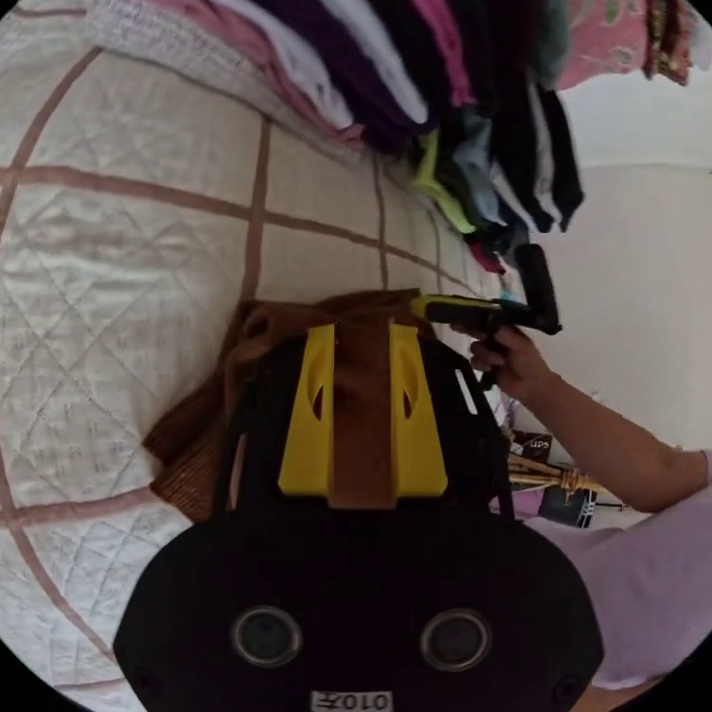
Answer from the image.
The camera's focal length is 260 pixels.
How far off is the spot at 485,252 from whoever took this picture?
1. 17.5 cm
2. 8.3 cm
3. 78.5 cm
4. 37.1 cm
3.
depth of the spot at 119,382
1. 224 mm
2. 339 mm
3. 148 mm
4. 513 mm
3.
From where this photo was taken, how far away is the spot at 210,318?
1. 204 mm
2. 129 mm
1.
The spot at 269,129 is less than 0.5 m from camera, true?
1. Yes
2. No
1.
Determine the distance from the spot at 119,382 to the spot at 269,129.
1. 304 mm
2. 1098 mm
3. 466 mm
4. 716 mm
1.
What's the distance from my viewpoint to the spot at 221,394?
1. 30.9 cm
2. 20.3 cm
2.
